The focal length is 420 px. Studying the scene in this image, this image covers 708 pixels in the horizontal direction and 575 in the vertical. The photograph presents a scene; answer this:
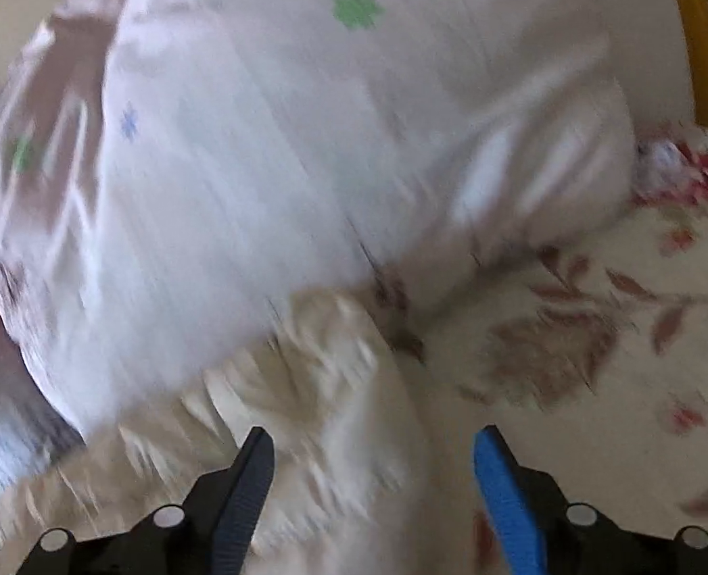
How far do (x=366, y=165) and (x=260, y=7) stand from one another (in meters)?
0.10

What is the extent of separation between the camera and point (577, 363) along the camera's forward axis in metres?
0.20

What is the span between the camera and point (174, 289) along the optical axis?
0.704 ft

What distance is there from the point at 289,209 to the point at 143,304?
106 millimetres

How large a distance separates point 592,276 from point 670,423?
10.9 cm

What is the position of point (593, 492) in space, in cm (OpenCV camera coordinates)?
(10.7, 8.9, 14.6)

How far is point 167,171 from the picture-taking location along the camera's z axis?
0.19 meters

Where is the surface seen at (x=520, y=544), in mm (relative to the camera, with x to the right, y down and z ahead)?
(35, 54, 70)

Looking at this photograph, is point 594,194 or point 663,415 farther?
point 594,194

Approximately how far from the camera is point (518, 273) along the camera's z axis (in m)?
0.26

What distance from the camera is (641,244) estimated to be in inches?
8.82

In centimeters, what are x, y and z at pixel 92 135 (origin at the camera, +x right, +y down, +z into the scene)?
(-16.3, -9.9, 20.9)

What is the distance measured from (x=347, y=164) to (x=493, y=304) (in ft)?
0.44

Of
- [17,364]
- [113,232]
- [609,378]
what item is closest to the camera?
[609,378]

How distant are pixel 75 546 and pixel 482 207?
21.7 centimetres

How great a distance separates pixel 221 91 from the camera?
175 mm

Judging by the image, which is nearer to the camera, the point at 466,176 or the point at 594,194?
the point at 466,176

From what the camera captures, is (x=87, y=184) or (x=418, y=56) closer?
(x=418, y=56)

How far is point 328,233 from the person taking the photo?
202mm

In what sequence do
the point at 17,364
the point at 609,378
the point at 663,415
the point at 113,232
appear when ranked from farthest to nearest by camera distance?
the point at 17,364 > the point at 113,232 > the point at 609,378 > the point at 663,415

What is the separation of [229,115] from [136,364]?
0.16m

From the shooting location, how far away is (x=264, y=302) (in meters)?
0.22

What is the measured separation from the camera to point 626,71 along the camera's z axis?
0.29 m
